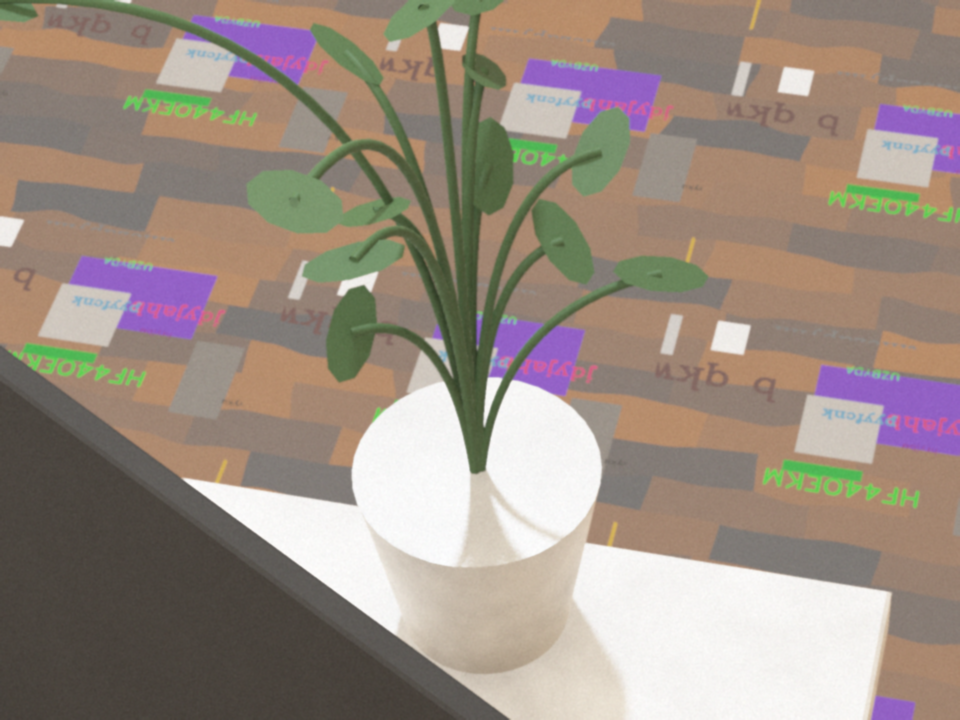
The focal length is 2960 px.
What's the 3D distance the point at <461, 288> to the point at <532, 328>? That's roughly 4.8 feet.
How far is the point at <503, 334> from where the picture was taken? Close to 8.5 feet.
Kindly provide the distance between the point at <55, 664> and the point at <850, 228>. The distance is about 6.2 feet.
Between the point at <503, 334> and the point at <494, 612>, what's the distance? ~4.5 feet
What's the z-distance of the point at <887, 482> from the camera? It's 8.1 feet away.
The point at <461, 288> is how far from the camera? Depth: 3.8 feet.
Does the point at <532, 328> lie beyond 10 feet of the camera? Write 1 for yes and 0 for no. 0
